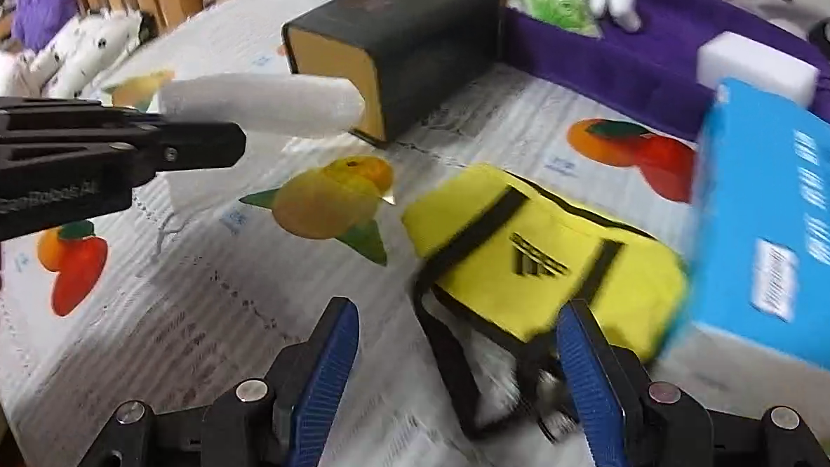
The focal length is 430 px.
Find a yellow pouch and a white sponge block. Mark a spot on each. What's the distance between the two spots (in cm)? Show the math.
Yellow pouch: pixel (505, 246), depth ≈ 16.8 cm
White sponge block: pixel (755, 62), depth ≈ 23.1 cm
Difference across the image ≈ 21.2 cm
Depth difference = 23.1 − 16.8 = 6.3 cm
Straight-line distance = √(difference across the image² + depth difference²) = √(21.2² + 6.3²) = 22.1 cm
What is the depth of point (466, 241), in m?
0.169
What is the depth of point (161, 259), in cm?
18.0
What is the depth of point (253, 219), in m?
0.199
